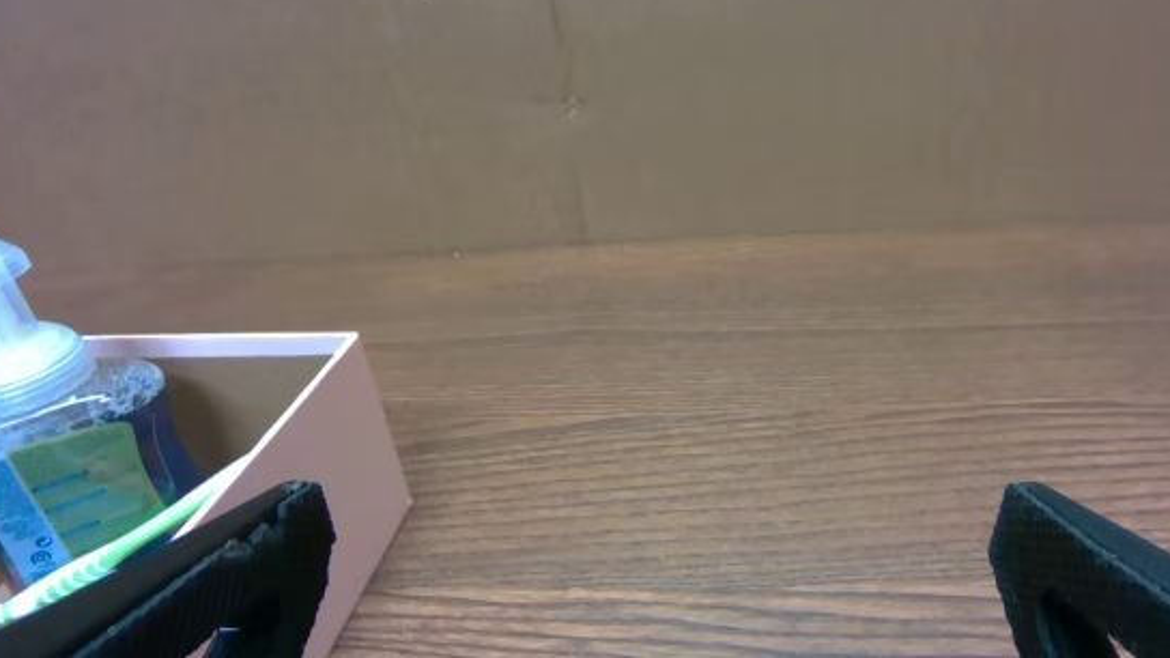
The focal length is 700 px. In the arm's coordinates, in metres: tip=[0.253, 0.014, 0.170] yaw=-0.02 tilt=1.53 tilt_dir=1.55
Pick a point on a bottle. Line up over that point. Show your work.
Bottle: pixel (82, 465)
Going straight down, the gripper lands: below the image
Offset right in the image ≈ -0.245 m
Offset up in the image ≈ 0.147 m
Image right, in the arm's axes = (cos(yaw), sin(yaw)) = (cos(-0.02), sin(-0.02)) = (1.000, -0.020)
Image up, in the arm's axes = (-sin(yaw), cos(yaw)) = (0.020, 1.000)
Move = offset right × image right + offset up × image up = -0.245 × (1.000, -0.020) + 0.147 × (0.020, 1.000) = (-0.242, 0.152) m
Target = tip + move = (0.253, 0.014) + (-0.242, 0.152) = (0.011, 0.166) m
Distance to move = √((-0.242)² + 0.152²) = 0.286 m
Lined up before moving (within 0.02 m)? 0.286 ≥ 0.02, so no
